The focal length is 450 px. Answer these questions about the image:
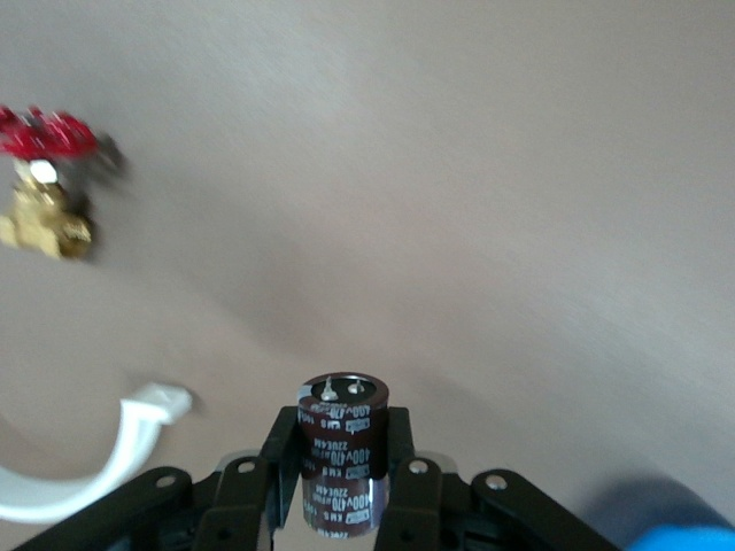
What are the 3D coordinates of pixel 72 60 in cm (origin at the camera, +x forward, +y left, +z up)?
(23.5, 15.9, 11.7)

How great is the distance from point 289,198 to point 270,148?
0.03 m

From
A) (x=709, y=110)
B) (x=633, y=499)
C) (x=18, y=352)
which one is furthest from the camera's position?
(x=18, y=352)

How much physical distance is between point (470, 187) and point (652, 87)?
0.10m

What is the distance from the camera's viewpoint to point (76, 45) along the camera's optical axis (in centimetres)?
23.3

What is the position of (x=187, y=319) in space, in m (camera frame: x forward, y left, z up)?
(0.255, 0.106, -0.023)

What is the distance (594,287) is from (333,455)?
6.47 inches

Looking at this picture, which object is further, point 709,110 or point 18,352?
point 18,352

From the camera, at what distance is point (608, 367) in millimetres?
238

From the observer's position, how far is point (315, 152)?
232mm

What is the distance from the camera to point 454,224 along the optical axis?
0.760ft

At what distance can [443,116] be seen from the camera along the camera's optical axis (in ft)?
0.73

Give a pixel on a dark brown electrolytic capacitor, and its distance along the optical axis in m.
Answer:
(341, 419), 0.139 m

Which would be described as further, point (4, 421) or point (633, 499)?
point (4, 421)

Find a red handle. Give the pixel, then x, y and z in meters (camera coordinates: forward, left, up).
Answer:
[48,137], at (0.210, 0.153, 0.068)

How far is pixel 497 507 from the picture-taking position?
0.10 m

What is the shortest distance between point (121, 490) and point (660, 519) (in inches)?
11.00

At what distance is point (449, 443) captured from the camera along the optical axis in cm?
25.4

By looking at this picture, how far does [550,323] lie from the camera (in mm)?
236
